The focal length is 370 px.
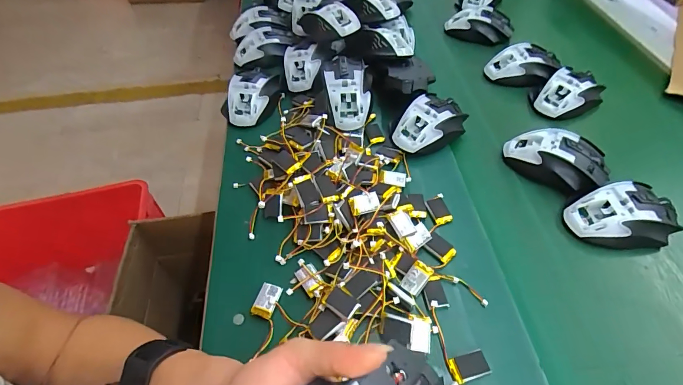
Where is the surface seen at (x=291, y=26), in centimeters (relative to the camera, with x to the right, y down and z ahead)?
(-8.9, -29.3, 64.7)

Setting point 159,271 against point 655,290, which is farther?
point 159,271

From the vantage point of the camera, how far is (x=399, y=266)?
1.218ft

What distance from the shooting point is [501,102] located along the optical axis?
0.586 metres

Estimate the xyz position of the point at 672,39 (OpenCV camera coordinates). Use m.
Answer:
(0.590, -0.272, 0.652)

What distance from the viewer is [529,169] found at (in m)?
0.454

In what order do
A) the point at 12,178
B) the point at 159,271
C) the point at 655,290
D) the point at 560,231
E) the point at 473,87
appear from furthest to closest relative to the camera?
the point at 12,178 → the point at 159,271 → the point at 473,87 → the point at 560,231 → the point at 655,290

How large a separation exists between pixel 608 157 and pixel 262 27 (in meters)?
0.622

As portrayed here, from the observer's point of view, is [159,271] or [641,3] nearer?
[641,3]

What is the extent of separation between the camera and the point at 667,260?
0.385 meters

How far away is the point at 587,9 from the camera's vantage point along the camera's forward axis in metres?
0.762

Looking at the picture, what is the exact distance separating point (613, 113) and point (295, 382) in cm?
68.4

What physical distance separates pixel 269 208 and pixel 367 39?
308 mm

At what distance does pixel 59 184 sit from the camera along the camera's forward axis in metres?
1.675

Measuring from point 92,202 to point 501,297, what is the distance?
3.526 ft

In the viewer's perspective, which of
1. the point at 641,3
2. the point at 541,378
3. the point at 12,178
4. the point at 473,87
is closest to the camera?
the point at 541,378

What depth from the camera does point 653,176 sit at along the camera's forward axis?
0.542 metres

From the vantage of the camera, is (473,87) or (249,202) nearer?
(249,202)

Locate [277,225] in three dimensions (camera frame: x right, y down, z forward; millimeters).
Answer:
(-72, 38, 413)

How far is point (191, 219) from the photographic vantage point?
80.4 cm

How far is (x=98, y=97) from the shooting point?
6.952 feet

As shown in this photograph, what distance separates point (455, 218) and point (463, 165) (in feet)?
0.403

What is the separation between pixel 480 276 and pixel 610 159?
1.308 ft
